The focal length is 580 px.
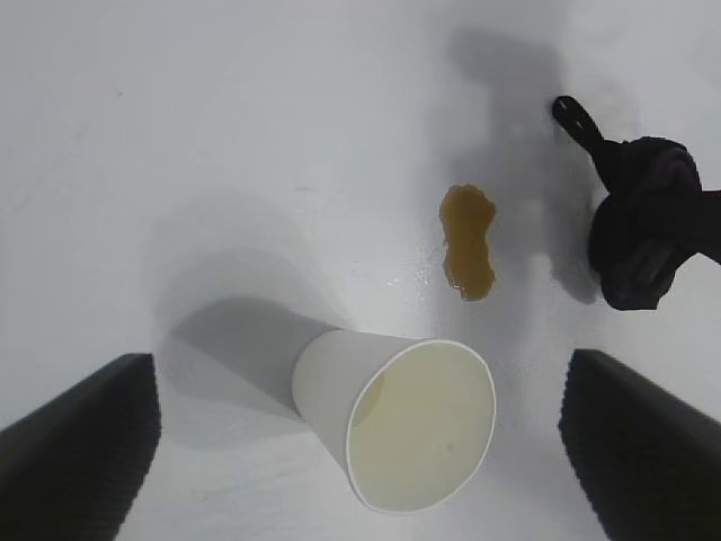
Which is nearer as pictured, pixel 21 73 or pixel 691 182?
pixel 21 73

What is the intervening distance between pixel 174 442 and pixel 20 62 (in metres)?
0.161

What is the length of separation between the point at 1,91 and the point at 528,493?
34.1 centimetres

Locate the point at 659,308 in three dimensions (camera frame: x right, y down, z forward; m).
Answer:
(0.206, 0.038, 0.414)

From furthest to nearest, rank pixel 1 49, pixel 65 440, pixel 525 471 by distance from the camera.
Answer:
pixel 525 471 → pixel 1 49 → pixel 65 440

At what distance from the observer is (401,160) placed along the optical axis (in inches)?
11.96

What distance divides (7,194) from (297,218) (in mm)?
116

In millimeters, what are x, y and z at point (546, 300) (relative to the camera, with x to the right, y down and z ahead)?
(111, 28, 360)

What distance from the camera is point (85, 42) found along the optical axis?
227 millimetres

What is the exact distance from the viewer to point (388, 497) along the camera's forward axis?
0.728ft

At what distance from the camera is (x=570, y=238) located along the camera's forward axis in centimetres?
36.9

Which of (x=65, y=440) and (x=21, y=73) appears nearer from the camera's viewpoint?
(x=65, y=440)

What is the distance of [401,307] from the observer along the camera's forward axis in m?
0.307

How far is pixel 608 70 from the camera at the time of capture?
0.379 metres

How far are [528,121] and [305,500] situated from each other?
0.799 ft

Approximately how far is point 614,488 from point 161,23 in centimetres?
23.3

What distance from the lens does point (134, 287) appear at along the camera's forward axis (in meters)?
0.240

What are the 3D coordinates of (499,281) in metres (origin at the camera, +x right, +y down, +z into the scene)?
(0.077, 0.015, 0.341)

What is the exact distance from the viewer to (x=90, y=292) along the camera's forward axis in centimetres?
23.2

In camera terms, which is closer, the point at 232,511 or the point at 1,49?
the point at 1,49

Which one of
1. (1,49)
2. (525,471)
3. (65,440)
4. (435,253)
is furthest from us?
(525,471)

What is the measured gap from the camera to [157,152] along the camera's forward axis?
0.242m

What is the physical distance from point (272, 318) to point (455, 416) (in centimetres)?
9.4
